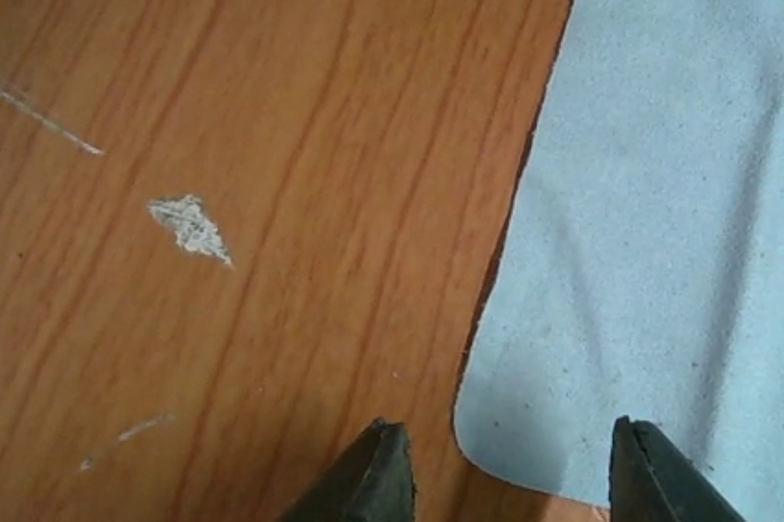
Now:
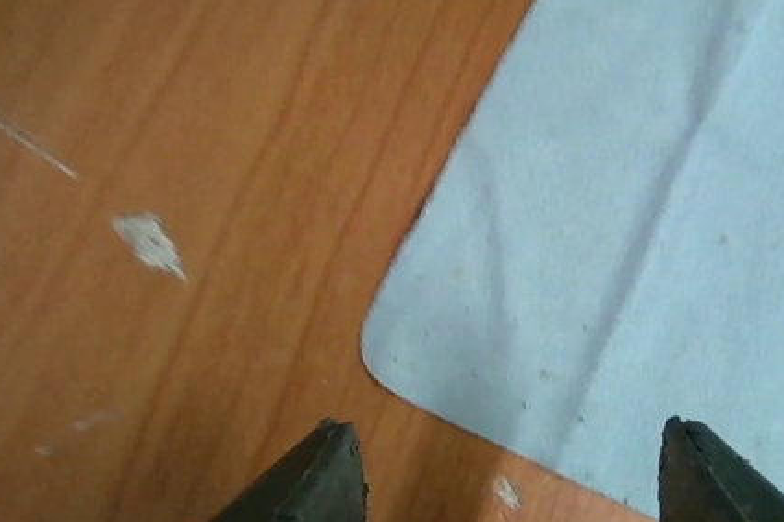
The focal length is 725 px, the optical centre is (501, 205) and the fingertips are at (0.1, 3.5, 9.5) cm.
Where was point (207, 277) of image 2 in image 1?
[257, 263]
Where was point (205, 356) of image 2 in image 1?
[261, 351]
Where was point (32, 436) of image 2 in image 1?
[72, 450]
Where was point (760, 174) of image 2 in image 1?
out of view
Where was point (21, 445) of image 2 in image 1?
[60, 461]
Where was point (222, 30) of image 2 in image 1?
out of view
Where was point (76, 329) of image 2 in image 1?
[114, 326]
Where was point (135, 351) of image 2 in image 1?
[182, 348]
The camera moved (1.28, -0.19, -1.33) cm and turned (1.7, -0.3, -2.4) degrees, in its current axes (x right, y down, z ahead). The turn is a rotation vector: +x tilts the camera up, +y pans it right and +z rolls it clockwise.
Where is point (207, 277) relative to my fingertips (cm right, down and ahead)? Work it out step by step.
Match in image 1: (257, 263)
Lens distortion: small
Without the rotation = (257, 263) rotated by (-1.7, 0.3, 2.4) degrees = (258, 274)
Shift in x = 258 − 207 = 51 px
Pixels from centre = 258 − 501 = -243 px
Depth = (focal length × move right − pixels from centre × move ahead) ÷ shift = (725 × 1.28 − (-243) × (-1.33)) ÷ 51 = (928 − 323.19) ÷ 51 = 604.81 ÷ 51 = 11.9 cm
Right of the camera = (x − centre x) × depth ÷ focal length = (207 − 501) × 11.9 ÷ 725 = -4.8 cm
Down from the camera = (y − centre y) × depth ÷ focal length = (277 − 205) × 11.9 ÷ 725 = 1.2 cm
Offset = (right, down, depth) − fingertips = (-4.8, 1.2, 11.9) − (0.1, 3.5, 9.5) = (-4.9, -2.3, 2.4) cm
Would the fingertips close on that exact spot? no
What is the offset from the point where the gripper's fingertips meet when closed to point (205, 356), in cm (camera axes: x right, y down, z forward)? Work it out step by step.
Match in image 1: (261, 351)
Lens distortion: small
Without the rotation = (261, 351) rotated by (-1.7, 0.3, 2.4) degrees = (257, 363)
Shift in x = 257 − 205 = 52 px
Pixels from centre = 257 − 501 = -244 px
Depth = (focal length × move right − pixels from centre × move ahead) ÷ shift = (725 × 1.28 − (-244) × (-1.33)) ÷ 52 = (928 − 324.52) ÷ 52 = 603.48 ÷ 52 = 11.6 cm
Right of the camera = (x − centre x) × depth ÷ focal length = (205 − 501) × 11.6 ÷ 725 = -4.7 cm
Down from the camera = (y − centre y) × depth ÷ focal length = (356 − 205) × 11.6 ÷ 725 = 2.4 cm
Offset = (right, down, depth) − fingertips = (-4.7, 2.4, 11.6) − (0.1, 3.5, 9.5) = (-4.8, -1.1, 2.1) cm
Would the fingertips close on that exact spot? no
